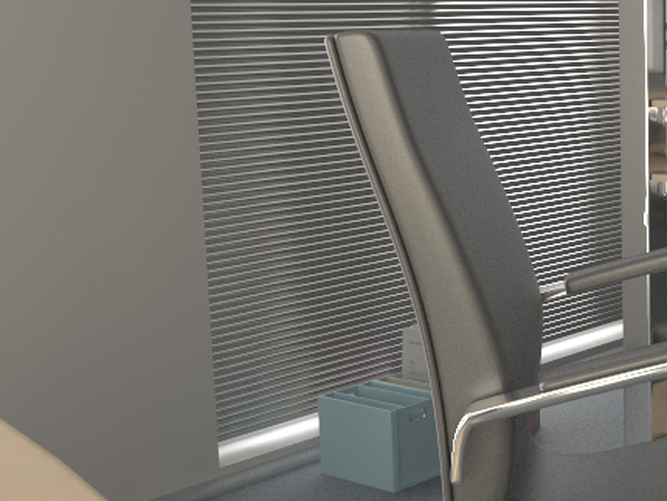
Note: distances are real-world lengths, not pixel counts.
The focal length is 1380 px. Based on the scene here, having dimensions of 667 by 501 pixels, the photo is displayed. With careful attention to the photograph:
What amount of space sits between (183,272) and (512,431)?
192 cm

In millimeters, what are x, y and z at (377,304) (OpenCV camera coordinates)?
(120, 146, 3694)

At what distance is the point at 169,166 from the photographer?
3105 millimetres

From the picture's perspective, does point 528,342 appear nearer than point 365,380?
Yes

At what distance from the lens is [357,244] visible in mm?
3630

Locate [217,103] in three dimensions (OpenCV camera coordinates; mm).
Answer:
(-269, -346, 3272)

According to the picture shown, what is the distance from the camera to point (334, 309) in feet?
11.8

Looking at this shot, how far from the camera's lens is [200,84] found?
3236mm

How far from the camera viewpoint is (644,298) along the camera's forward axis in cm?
296

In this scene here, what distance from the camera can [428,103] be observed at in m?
1.43

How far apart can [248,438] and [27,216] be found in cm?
93

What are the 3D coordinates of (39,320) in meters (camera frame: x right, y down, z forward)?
(-0.60, 0.14, 2.91)

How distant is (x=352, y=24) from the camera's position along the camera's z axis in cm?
355

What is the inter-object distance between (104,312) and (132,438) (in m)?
0.30

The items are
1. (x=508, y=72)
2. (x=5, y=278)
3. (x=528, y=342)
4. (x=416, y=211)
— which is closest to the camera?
(x=416, y=211)

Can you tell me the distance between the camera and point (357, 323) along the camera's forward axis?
3.65 metres

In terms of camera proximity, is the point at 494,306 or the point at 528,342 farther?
the point at 528,342

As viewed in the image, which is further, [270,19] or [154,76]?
[270,19]

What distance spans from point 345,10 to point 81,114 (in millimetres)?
874

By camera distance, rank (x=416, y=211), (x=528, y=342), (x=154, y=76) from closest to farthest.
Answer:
(x=416, y=211)
(x=528, y=342)
(x=154, y=76)

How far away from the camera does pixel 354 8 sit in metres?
3.55

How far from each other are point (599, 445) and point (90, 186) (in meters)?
1.42

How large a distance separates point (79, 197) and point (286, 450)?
0.87m
